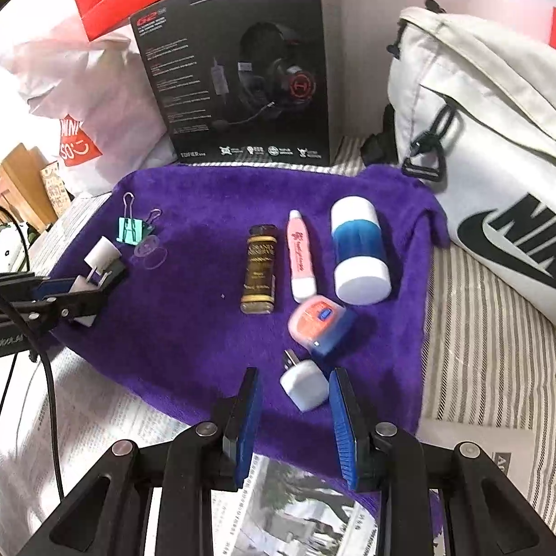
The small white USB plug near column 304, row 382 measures 2.3 cm across.
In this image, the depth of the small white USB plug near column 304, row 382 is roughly 14.7 cm.
